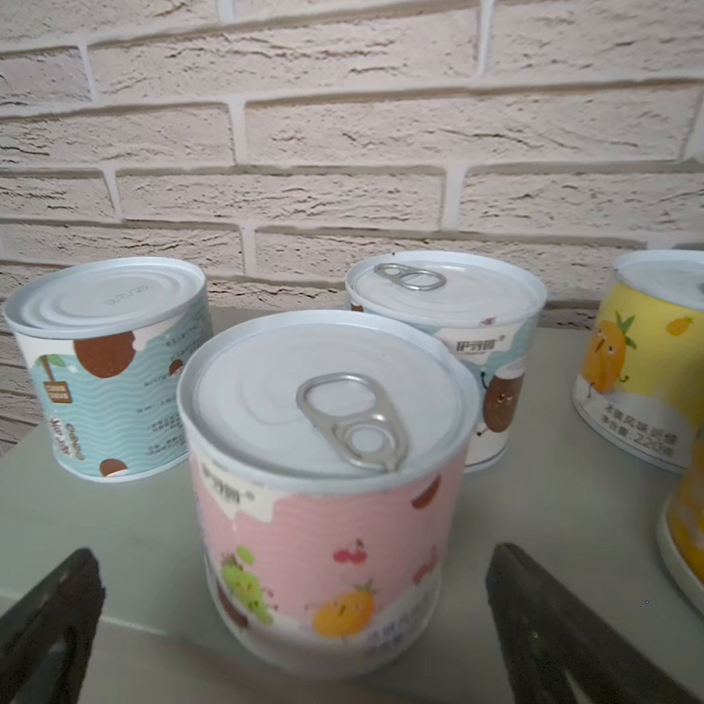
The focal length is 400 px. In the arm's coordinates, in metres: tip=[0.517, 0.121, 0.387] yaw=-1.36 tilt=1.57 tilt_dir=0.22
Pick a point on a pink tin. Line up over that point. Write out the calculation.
Pink tin: at (326, 534)
Spot straight below the gripper: (288, 567)
Offset right in the picture ≈ 0.010 m
Offset up in the picture ≈ -0.008 m, ignoring height (the point only appears above the landing spot because of the viewpoint)
Picture right, in the arm's axes = (cos(yaw), sin(yaw)) = (cos(-1.36), sin(-1.36)) = (0.209, -0.978)
Picture up, in the arm's axes = (-sin(yaw), cos(yaw)) = (0.978, 0.209)
Move = offset right × picture right + offset up × picture up = 0.010 × (0.209, -0.978) + (-0.008) × (0.978, 0.209) = (-0.006, -0.011) m
Target = tip + move = (0.517, 0.121) + (-0.006, -0.011) = (0.511, 0.110) m
Distance to move = √((-0.006)² + (-0.011)²) = 0.013 m
Lined up before the move (within 0.02 m)? 0.013 < 0.02, so yes
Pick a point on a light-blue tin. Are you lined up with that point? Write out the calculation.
Light-blue tin: at (111, 387)
Spot straight below the gripper: (288, 567)
Offset right in the picture ≈ -0.061 m
Offset up in the picture ≈ 0.057 m
Picture right, in the arm's axes = (cos(yaw), sin(yaw)) = (cos(-1.36), sin(-1.36)) = (0.209, -0.978)
Picture up, in the arm's axes = (-sin(yaw), cos(yaw)) = (0.978, 0.209)
Move = offset right × picture right + offset up × picture up = -0.061 × (0.209, -0.978) + 0.057 × (0.978, 0.209) = (0.043, 0.072) m
Target = tip + move = (0.517, 0.121) + (0.043, 0.072) = (0.560, 0.193) m
Distance to move = √(0.043² + 0.072²) = 0.084 m
Lined up (within 0.02 m)? 0.084 ≥ 0.02, so no
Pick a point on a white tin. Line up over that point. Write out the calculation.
White tin: at (496, 368)
Spot straight below the gripper: (288, 567)
Offset right in the picture ≈ 0.073 m
Offset up in the picture ≈ 0.057 m
Picture right, in the arm's axes = (cos(yaw), sin(yaw)) = (cos(-1.36), sin(-1.36)) = (0.209, -0.978)
Picture up, in the arm's axes = (-sin(yaw), cos(yaw)) = (0.978, 0.209)
Move = offset right × picture right + offset up × picture up = 0.073 × (0.209, -0.978) + 0.057 × (0.978, 0.209) = (0.071, -0.059) m
Target = tip + move = (0.517, 0.121) + (0.071, -0.059) = (0.588, 0.062) m
Distance to move = √(0.071² + (-0.059)²) = 0.092 m
Lined up before the move (within 0.02 m)? 0.092 ≥ 0.02, so no
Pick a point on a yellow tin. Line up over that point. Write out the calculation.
Yellow tin: at (634, 373)
Spot straight below the gripper: (288, 567)
Offset right in the picture ≈ 0.136 m
Offset up in the picture ≈ 0.071 m
Picture right, in the arm's axes = (cos(yaw), sin(yaw)) = (cos(-1.36), sin(-1.36)) = (0.209, -0.978)
Picture up, in the arm's axes = (-sin(yaw), cos(yaw)) = (0.978, 0.209)
Move = offset right × picture right + offset up × picture up = 0.136 × (0.209, -0.978) + 0.071 × (0.978, 0.209) = (0.098, -0.118) m
Target = tip + move = (0.517, 0.121) + (0.098, -0.118) = (0.615, 0.003) m
Distance to move = √(0.098² + (-0.118)²) = 0.153 m
Lined up before the move (within 0.02 m)? 0.153 ≥ 0.02, so no
